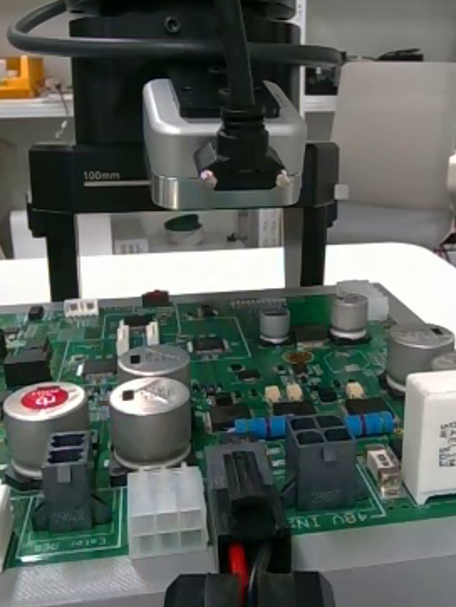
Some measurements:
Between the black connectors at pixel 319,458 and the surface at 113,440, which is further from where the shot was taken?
the surface at 113,440
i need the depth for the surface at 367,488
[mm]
around 142 mm
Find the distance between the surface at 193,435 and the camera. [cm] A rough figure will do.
around 17 cm
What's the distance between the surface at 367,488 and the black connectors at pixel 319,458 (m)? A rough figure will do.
around 0.02 m
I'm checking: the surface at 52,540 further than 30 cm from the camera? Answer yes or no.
no
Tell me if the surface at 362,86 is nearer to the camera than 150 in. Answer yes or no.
yes
